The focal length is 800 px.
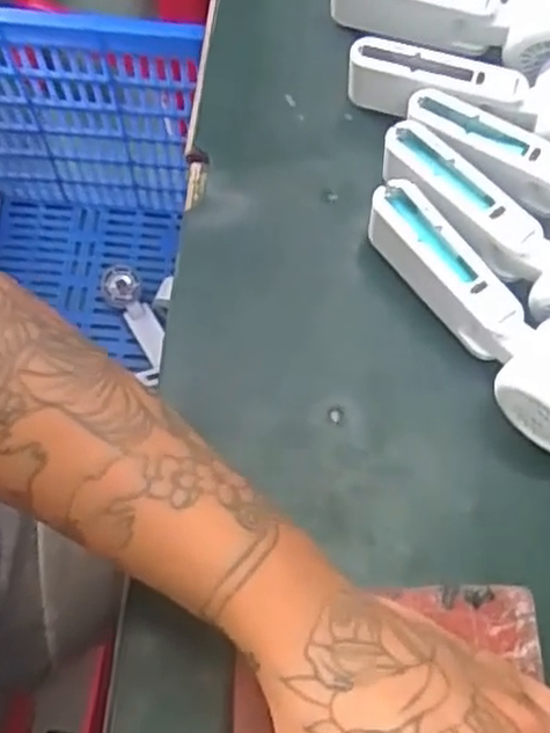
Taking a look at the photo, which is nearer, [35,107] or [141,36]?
[141,36]

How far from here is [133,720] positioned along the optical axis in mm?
372

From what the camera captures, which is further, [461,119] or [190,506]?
[461,119]

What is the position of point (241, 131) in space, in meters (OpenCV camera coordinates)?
(-0.021, -0.149, 0.499)

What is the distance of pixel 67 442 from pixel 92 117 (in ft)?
2.795

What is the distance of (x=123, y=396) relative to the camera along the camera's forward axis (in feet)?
1.088

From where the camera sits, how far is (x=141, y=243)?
131.0 centimetres

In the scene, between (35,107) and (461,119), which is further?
(35,107)

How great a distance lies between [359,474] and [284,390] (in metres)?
0.060

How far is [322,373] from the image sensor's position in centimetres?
43.1

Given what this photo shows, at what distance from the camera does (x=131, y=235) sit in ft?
4.276

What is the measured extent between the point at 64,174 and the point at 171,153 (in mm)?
178

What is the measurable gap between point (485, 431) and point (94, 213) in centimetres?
100.5

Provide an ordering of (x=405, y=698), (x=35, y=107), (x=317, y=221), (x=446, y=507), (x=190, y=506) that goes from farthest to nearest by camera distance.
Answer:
(x=35, y=107)
(x=317, y=221)
(x=446, y=507)
(x=190, y=506)
(x=405, y=698)

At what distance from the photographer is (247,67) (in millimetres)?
503

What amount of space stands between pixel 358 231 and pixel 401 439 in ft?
0.396

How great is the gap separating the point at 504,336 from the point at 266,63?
0.237m

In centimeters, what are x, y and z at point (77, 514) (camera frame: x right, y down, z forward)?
(-7.6, 5.6, 32.0)

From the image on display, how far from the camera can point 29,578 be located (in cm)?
55.4

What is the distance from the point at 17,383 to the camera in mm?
323

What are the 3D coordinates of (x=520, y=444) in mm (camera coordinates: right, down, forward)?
(127, 40, 412)

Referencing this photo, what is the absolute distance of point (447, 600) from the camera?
1.158 ft

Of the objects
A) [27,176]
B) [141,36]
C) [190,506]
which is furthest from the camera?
[27,176]
